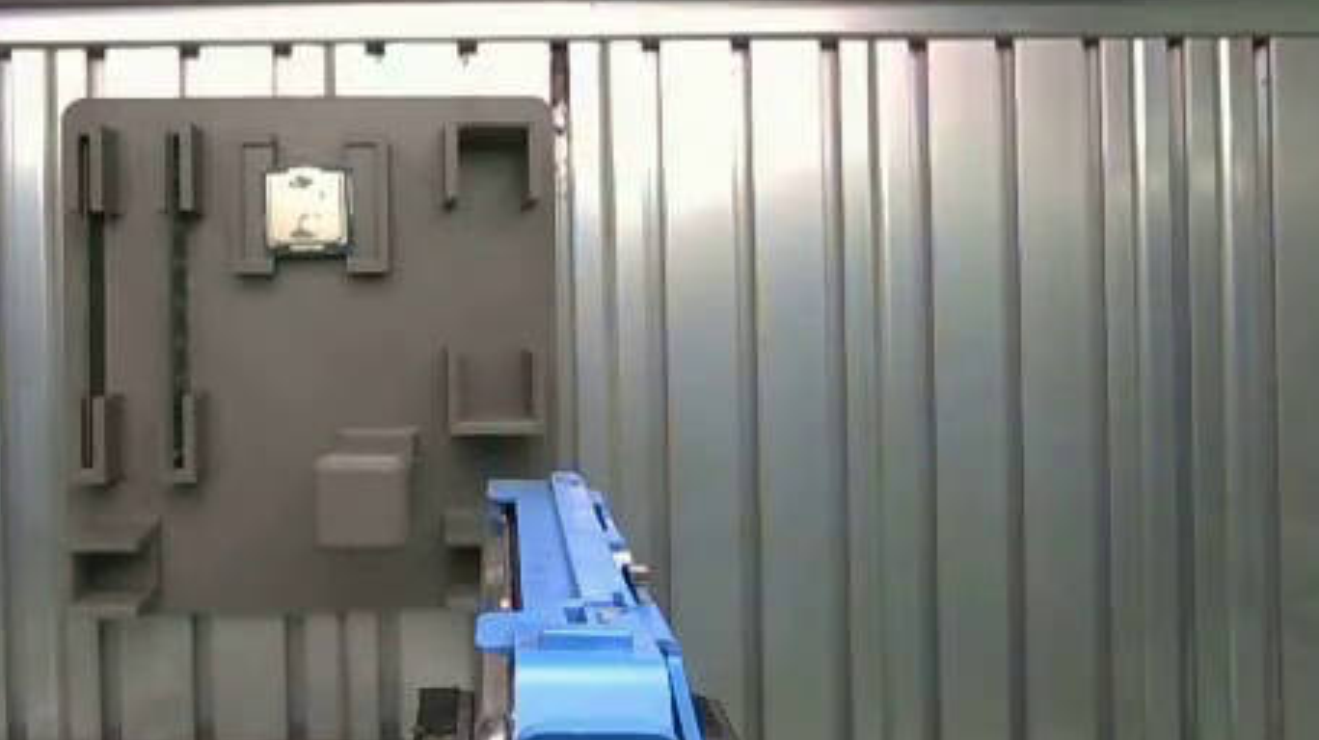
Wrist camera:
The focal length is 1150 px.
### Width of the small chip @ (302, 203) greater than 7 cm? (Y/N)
N

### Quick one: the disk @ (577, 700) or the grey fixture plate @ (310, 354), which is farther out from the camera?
Probably the grey fixture plate.

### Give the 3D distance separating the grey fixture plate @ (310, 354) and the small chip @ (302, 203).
Best guess: 6 cm.

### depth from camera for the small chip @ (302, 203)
About 47 cm.

